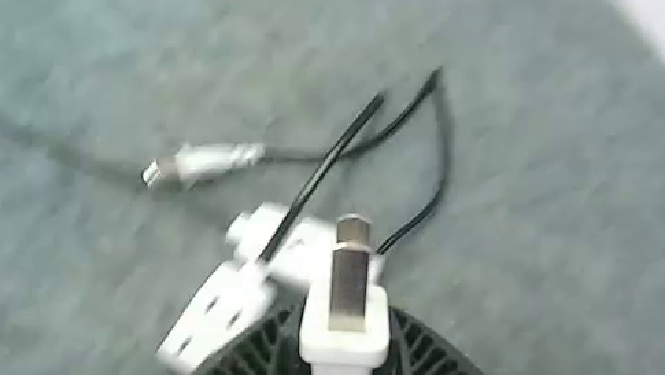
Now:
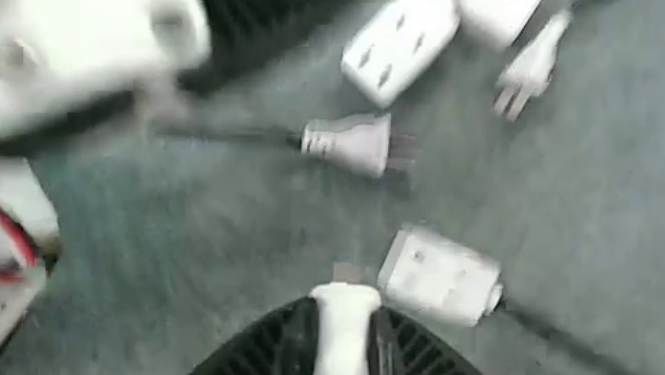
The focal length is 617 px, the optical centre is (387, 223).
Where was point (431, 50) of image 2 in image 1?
[243, 325]
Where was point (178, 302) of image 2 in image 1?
out of view
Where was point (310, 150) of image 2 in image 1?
out of view
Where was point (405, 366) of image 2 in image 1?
on the gripper
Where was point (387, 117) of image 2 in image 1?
out of view
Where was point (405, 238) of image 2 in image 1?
out of view
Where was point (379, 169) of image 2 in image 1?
out of view
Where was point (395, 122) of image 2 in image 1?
out of view
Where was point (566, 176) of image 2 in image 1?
out of view
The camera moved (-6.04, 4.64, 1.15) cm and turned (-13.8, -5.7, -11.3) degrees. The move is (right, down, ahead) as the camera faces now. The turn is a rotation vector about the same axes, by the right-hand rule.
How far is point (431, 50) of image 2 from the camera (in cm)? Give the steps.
In image 1: (243, 325)
Lens distortion: small
Without the rotation = (243, 325) rotated by (13.8, 5.7, 11.3) degrees = (305, 152)
Parallax in x = 305 - 431 = -126 px
Pixels from centre = 305 - 387 = -82 px
Depth = (focal length * move right - pixels from centre * move ahead) / parallax = (617 * (-6.04) - (-82) * 1.15) / (-126) = (-3726.68 - (-94.3)) / (-126) = -3632.38 / (-126) = 28.8 cm
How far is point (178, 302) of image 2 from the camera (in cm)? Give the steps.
In image 1: out of view, so can't triangulate
Estimated depth: about 28.5 cm
